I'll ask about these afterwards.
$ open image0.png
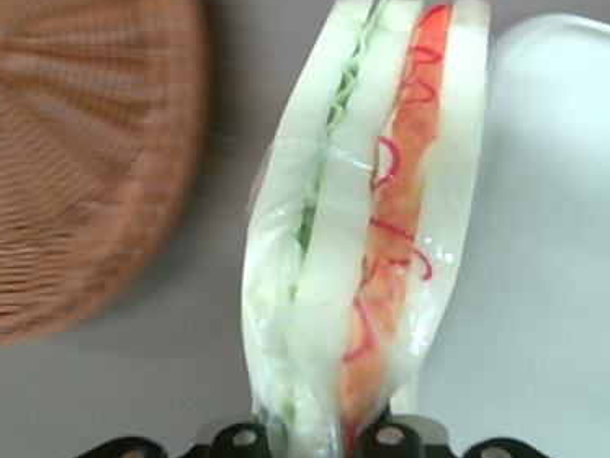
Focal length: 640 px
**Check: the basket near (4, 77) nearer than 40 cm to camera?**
Yes

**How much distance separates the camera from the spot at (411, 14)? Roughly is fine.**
17 cm

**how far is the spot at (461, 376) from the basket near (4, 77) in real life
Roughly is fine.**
28 cm

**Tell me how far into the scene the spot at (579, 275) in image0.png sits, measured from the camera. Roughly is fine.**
31 cm

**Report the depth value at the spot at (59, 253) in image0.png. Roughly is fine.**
35 cm

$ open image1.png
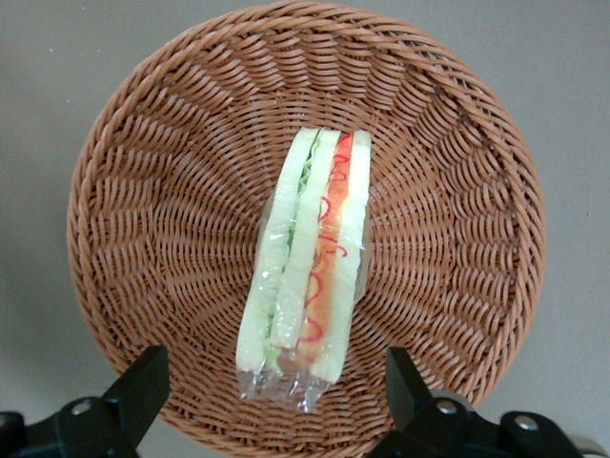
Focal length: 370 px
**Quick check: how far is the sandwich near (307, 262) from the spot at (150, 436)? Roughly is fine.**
26 cm

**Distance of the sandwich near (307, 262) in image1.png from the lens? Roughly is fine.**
17 cm

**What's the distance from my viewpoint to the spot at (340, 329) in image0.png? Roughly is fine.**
13 cm

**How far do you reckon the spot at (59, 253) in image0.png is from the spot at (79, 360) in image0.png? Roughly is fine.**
8 cm

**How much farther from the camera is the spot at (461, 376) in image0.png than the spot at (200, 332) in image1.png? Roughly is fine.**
6 cm

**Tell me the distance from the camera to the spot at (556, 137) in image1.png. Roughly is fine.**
25 cm

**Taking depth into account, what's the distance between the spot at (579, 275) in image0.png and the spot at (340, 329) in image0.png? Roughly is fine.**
22 cm

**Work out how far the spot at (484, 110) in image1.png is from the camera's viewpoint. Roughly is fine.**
20 cm

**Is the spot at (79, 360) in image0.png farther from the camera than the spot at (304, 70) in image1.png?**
Yes

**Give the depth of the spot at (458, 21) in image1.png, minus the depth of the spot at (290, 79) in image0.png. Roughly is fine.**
-7 cm

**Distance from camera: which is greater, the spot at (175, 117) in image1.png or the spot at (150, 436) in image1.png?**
The spot at (150, 436) in image1.png

